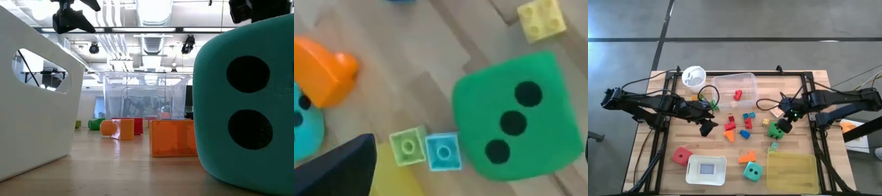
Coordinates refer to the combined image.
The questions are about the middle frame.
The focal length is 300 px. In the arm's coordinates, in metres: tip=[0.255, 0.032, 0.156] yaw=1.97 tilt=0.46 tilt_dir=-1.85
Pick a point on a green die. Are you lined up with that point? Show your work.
Green die: pixel (516, 118)
Going straight down, the gripper lands at: (525, 118)
Error right in the image ~ -0.004 m
Error up in the image ~ 0.000 m
Image right, in the arm's axes = (cos(yaw), sin(yaw)) = (cos(1.97), sin(1.97)) = (-0.389, 0.921)
Image up, in the arm's axes = (-sin(yaw), cos(yaw)) = (-0.921, -0.389)
Move = error right * image right + error up * image up = -0.004 * (-0.389, 0.921) + 0.000 * (-0.921, -0.389) = (0.002, -0.004) m
Target = tip + move = (0.255, 0.032) + (0.002, -0.004) = (0.257, 0.028) m
Length of the move = sqrt(0.002**2 + (-0.004)**2) = 0.004 m
Lined up (within 0.02 m)? 0.004 < 0.02, so yes
